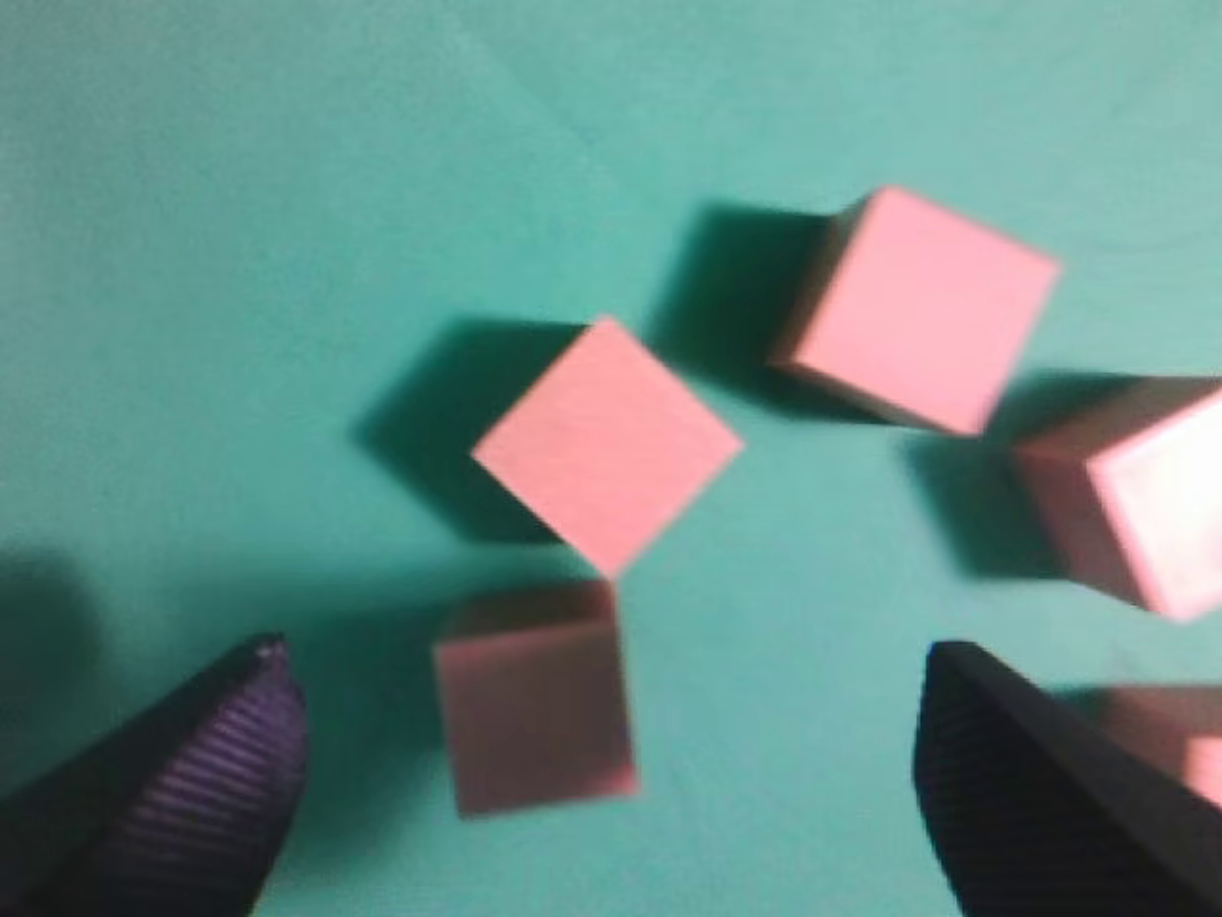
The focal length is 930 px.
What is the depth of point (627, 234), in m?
0.170
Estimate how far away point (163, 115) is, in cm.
16.9
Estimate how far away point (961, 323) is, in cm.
14.2
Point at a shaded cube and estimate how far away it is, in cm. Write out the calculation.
Location: (537, 721)
Opposite edges: (519, 592), (549, 804)
Apparent size = √((549 − 519)² + (804 − 592)²) = 214 px
True size ≈ 3.6 cm
Distance from the camera = focal length × true size ÷ apparent size = 930 × 3.6 ÷ 214 = 15.6 cm
